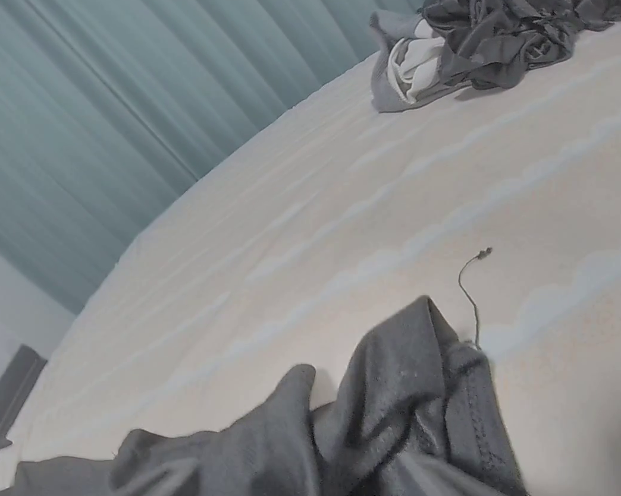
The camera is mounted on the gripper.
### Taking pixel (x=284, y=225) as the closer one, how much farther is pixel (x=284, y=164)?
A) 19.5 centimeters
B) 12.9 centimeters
A

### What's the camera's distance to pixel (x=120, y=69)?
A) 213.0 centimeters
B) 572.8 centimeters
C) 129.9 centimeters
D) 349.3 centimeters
C

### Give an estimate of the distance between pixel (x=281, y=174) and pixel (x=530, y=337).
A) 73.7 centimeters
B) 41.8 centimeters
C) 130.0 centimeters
B

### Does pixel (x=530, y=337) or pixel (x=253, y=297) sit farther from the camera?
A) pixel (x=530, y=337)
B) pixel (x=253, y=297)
B

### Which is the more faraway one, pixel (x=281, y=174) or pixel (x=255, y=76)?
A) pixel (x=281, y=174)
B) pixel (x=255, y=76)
B

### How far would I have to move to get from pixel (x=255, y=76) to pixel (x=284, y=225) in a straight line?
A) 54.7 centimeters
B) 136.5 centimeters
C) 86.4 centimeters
B

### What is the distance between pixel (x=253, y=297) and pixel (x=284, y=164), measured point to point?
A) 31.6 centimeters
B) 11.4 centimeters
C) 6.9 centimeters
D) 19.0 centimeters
A

